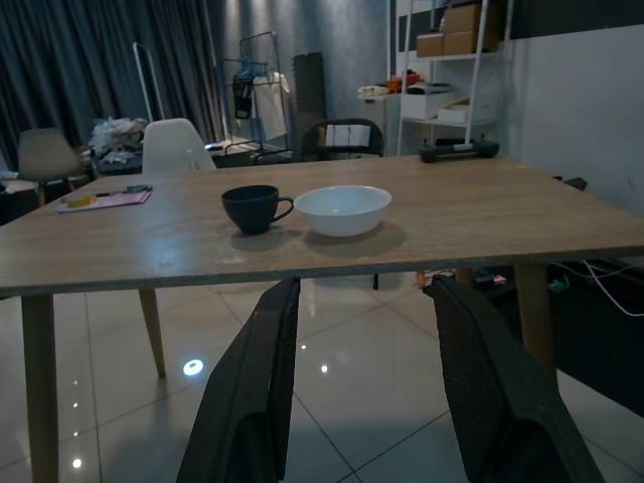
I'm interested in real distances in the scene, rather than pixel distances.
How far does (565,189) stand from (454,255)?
0.377m

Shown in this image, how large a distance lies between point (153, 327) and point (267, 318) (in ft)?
4.043

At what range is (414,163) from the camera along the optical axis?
1019 millimetres

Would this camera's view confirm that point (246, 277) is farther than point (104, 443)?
No

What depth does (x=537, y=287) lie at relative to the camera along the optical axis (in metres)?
0.620

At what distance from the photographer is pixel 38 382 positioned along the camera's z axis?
2.298ft

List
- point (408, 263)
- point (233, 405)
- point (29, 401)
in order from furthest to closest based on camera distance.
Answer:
point (29, 401) → point (408, 263) → point (233, 405)

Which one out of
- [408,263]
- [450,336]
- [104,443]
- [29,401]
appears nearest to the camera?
[450,336]

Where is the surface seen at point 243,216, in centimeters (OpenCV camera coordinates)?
(-12.1, -2.9, 60.0)

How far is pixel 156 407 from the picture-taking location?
117.4 cm

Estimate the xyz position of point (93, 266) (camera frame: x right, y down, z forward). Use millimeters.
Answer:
(-325, 41, 568)

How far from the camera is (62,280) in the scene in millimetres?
532

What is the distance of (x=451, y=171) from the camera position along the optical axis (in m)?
0.920

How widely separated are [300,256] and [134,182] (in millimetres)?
681

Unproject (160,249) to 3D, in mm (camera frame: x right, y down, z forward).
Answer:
(-246, 18, 608)

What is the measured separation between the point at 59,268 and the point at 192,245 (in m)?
0.181

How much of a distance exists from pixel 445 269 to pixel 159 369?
3.549ft

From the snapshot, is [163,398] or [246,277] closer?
[246,277]

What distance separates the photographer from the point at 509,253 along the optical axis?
0.516m

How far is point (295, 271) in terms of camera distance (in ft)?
1.701

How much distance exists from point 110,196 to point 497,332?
977 millimetres

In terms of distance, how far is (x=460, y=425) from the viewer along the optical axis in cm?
8.5

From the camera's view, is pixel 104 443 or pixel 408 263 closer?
pixel 408 263
